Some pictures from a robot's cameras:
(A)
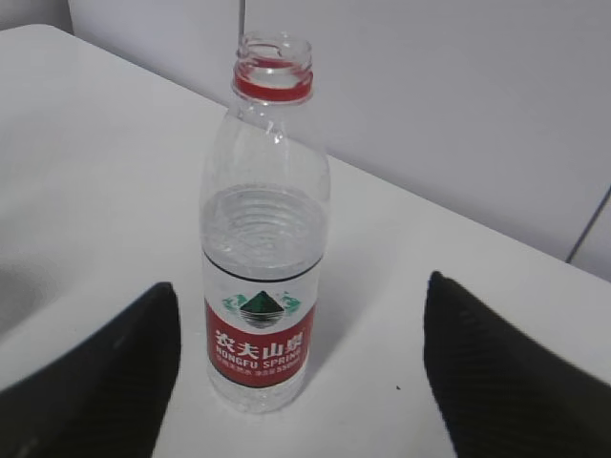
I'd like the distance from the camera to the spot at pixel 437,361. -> Looking through the camera, the spot at pixel 437,361 is about 111 millimeters away.
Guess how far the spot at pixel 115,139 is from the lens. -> From the lens, the spot at pixel 115,139 is about 509 millimeters away.
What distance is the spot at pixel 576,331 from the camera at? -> The depth at the spot at pixel 576,331 is 360 millimeters.
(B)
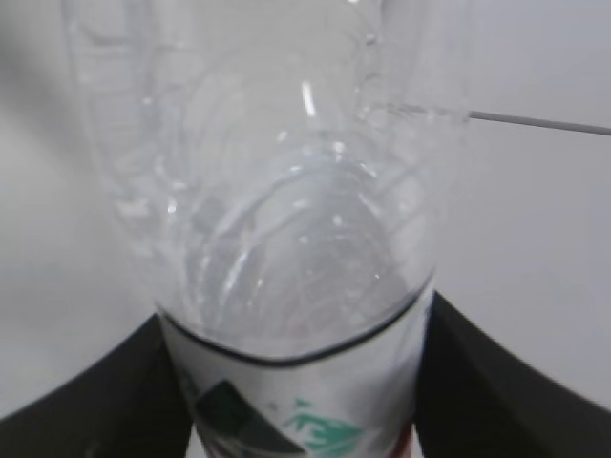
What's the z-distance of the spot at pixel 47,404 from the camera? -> In camera coordinates, the spot at pixel 47,404 has a depth of 70 millimeters.
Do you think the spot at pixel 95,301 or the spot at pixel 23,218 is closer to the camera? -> Of the spot at pixel 95,301 and the spot at pixel 23,218, the one in front from the camera's view is the spot at pixel 23,218.
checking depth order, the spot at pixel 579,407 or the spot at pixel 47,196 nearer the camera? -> Comparing the spot at pixel 579,407 and the spot at pixel 47,196, the smaller distance from the camera belongs to the spot at pixel 579,407.
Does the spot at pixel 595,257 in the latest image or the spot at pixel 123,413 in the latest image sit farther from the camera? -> For the spot at pixel 595,257 in the latest image versus the spot at pixel 123,413 in the latest image, the deeper object is the spot at pixel 595,257 in the latest image.
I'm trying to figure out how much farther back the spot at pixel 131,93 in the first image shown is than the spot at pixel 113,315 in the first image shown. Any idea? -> The depth gap between the spot at pixel 113,315 in the first image shown and the farther spot at pixel 131,93 in the first image shown is 260 millimeters.
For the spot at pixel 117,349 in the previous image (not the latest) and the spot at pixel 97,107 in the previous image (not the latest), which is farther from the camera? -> Checking the spot at pixel 117,349 in the previous image (not the latest) against the spot at pixel 97,107 in the previous image (not the latest), the farther from the camera turns out to be the spot at pixel 97,107 in the previous image (not the latest).
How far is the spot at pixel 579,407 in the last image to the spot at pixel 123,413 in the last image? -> The distance from the spot at pixel 579,407 in the last image to the spot at pixel 123,413 in the last image is 65 millimeters.
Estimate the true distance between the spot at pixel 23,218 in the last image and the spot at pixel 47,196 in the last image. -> The vector from the spot at pixel 23,218 in the last image to the spot at pixel 47,196 in the last image has a length of 14 millimeters.
